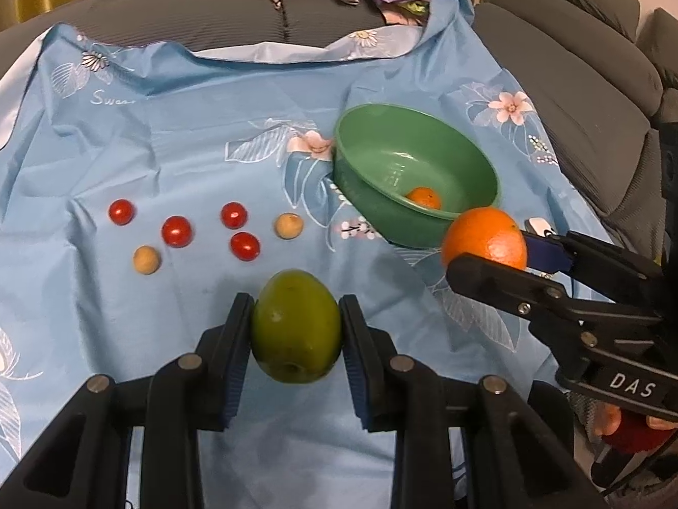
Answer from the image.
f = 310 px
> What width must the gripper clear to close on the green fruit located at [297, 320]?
1.2 inches.
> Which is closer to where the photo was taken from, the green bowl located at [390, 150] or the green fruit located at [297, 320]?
The green fruit.
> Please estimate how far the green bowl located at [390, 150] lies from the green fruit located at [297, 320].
14.7 inches.
